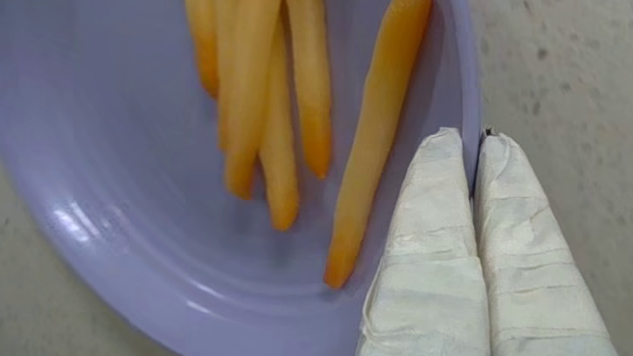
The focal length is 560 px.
Tell me how far into the scene the spot at (146, 135) sits, measured from the camera.

Roughly 22.6 cm.

Of the spot at (168, 155) and the spot at (278, 147), which has the smaller depth?

The spot at (278, 147) is nearer the lens.

What's the range from the camera to the spot at (93, 82)?

Its depth is about 22.6 cm.

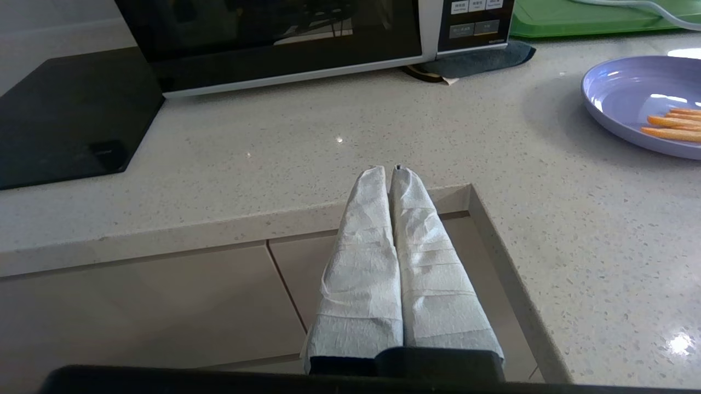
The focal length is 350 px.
Tell me how far into the scene the spot at (577, 38) sits, measured from the camera.

Roughly 56.1 cm.

Of the spot at (280, 229) and the spot at (647, 360), which has the smaller depth?

The spot at (647, 360) is nearer the lens.

What's the range from the camera to the spot at (600, 200)?

Its depth is about 32.0 cm.

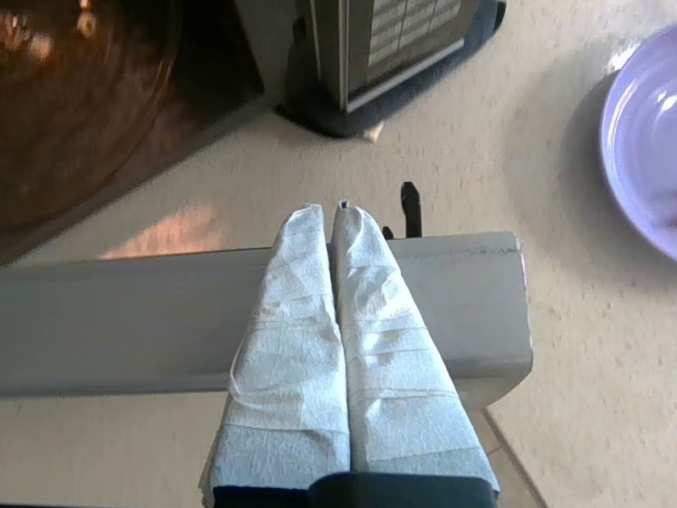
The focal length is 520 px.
Tell me how far into the scene the spot at (628, 322) sits, measured from the camera.

Roughly 41.2 cm.

What's the range from the camera to the spot at (117, 436)?

Its depth is about 39.3 cm.

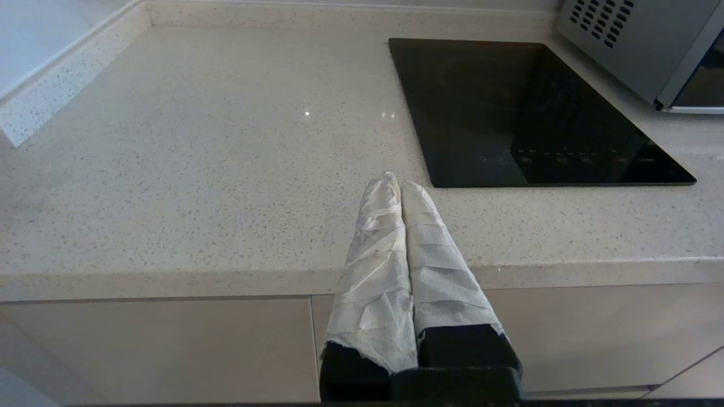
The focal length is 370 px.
Tell me how far into the scene the spot at (583, 301) sits, measured from the camera.

Roughly 36.0 cm.

What's the range from the camera to the spot at (385, 85)?

Its depth is about 56.5 cm.

